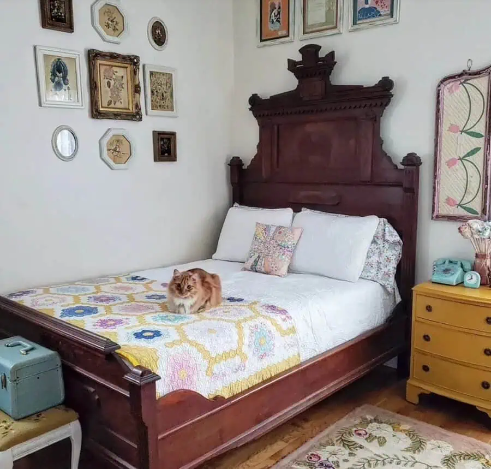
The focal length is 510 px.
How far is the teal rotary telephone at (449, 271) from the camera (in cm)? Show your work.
Edge pixels: (431, 269), (472, 269)
Physical size across the line of sight ≈ 21.5 cm
Size in pixels = 472 − 431 = 41 px
Depth = focal length × physical size ÷ size in pixels = 510 × 21.5 ÷ 41 = 267.4 cm
